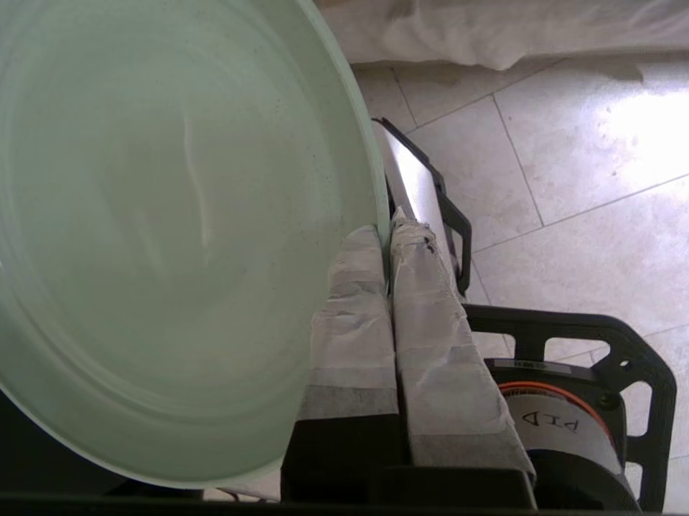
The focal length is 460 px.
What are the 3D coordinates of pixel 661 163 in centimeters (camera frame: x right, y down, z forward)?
(71.3, -21.4, 103.4)

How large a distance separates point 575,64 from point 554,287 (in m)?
0.53

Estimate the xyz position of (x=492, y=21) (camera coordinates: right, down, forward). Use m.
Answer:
(0.206, -0.331, 0.645)

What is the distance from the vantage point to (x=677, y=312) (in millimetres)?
1105

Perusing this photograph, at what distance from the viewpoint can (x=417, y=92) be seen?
44.88 inches

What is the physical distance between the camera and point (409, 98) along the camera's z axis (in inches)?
45.26

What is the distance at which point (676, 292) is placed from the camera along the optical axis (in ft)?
3.59

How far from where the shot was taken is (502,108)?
3.597 feet

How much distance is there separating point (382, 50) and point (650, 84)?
0.66 meters

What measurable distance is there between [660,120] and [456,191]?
46.4 centimetres

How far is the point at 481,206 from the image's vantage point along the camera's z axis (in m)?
1.17

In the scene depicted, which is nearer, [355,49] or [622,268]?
[355,49]

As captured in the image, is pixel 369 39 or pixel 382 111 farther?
pixel 382 111

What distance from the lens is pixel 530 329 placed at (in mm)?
288

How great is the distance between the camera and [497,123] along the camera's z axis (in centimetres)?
110.9

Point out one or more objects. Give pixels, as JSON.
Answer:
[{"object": "plate", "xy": [130, 229]}]

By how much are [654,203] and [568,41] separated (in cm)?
58.8

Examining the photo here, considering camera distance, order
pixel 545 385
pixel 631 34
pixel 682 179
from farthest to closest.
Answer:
pixel 682 179 → pixel 631 34 → pixel 545 385
